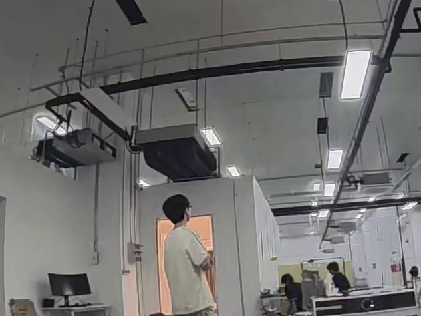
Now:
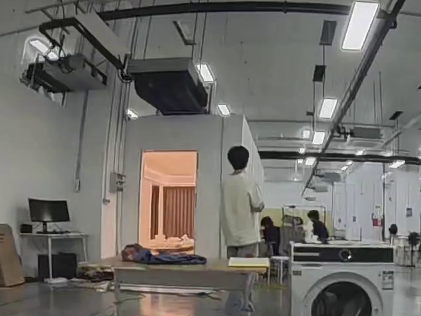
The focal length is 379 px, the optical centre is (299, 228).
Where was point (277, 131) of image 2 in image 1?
[288, 187]
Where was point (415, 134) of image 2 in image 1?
out of view
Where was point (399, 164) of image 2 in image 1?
[412, 205]
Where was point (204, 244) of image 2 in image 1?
[227, 308]
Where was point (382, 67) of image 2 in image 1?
[383, 111]
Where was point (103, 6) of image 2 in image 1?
[106, 80]
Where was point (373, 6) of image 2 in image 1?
[365, 53]
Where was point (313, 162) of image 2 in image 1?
[326, 214]
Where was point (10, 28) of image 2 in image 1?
[17, 106]
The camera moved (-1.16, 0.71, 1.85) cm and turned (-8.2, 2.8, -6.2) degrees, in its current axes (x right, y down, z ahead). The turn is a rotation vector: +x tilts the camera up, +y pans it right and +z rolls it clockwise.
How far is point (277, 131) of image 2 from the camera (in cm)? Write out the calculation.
In image 1: (288, 187)
Lens distortion: small
Corrected for the turn = (288, 187) rotated by (8.2, -2.8, 6.2) degrees = (277, 129)
Parallax in y = 129 − 131 = -2 px, too small to triangulate
Estimated depth ≈ 886.8 cm
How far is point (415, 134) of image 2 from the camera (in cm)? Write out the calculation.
In image 1: out of view, so can't triangulate
Estimated depth ≈ 877.2 cm
